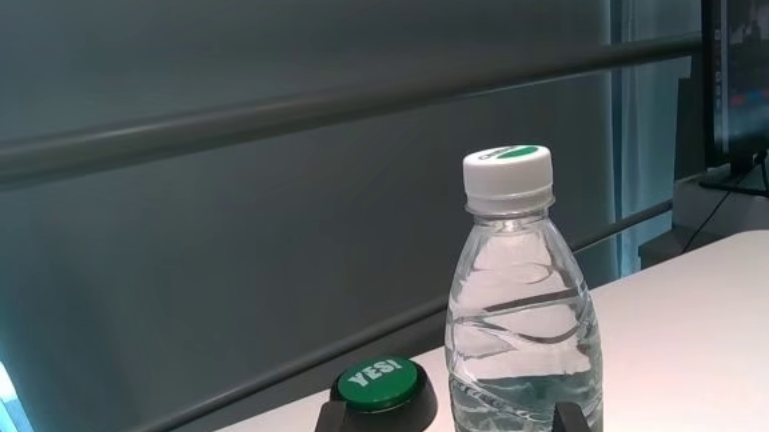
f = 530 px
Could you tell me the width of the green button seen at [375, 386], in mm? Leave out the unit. 62
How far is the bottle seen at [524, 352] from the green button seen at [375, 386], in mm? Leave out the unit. 239
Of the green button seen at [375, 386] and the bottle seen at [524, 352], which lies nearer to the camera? bottle
